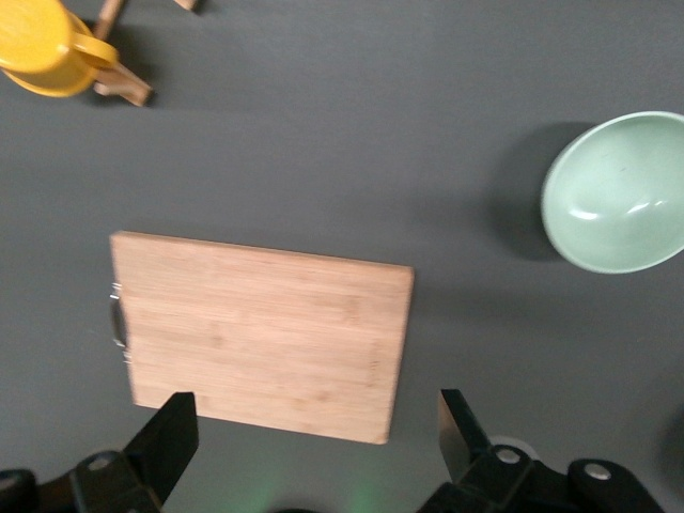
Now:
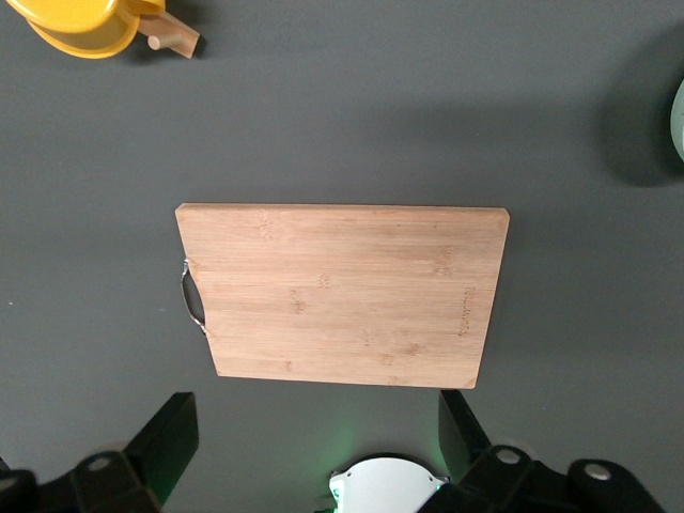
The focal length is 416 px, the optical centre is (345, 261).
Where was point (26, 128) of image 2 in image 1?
out of view
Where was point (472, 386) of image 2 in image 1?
[381, 442]
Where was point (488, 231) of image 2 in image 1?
[393, 286]
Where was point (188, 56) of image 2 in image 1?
[137, 104]
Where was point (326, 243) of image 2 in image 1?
[245, 281]
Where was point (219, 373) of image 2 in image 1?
[138, 402]
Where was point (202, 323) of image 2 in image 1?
[125, 347]
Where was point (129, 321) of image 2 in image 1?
[58, 339]
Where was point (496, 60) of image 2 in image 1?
[399, 136]
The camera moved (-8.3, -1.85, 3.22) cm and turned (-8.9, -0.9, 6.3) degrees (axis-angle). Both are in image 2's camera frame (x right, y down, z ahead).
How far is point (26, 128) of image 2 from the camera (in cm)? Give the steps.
Same point in image 1: out of view, so can't triangulate
Depth by eye ~ 40.1 cm
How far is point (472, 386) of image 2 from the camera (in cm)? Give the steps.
Same point in image 1: (381, 442)
Lens distortion: small
Corrected for the turn = (381, 442) rotated by (8.9, 0.9, -6.3) degrees = (401, 365)
Disparity in x = 401 - 472 = -71 px
Pixels from centre = 401 - 345 = 56 px
Depth = (focal length * move right - pixels from centre * move ahead) / disparity = (416 * (-8.3) - 56 * 3.22) / (-71) = (-3452.8 - 180.32) / (-71) = -3633.12 / (-71) = 51.2 cm
